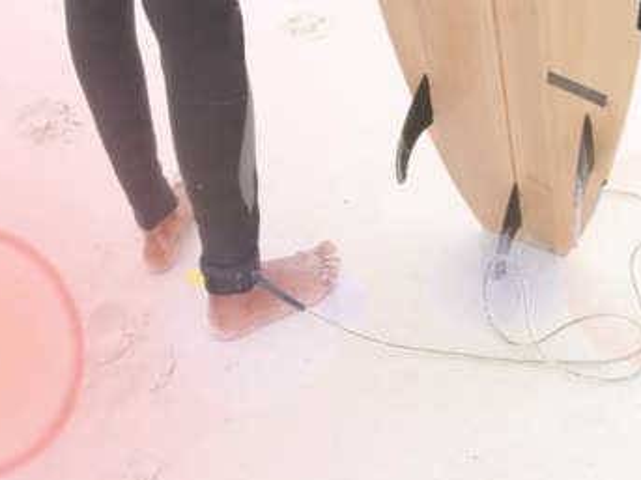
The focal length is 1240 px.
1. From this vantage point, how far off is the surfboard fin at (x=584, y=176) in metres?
The camera is 1.32 meters from the surfboard fin at (x=584, y=176).
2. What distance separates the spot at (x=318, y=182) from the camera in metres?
Close to 1.63 meters.
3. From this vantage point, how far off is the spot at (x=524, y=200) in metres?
Maybe 1.41 meters.
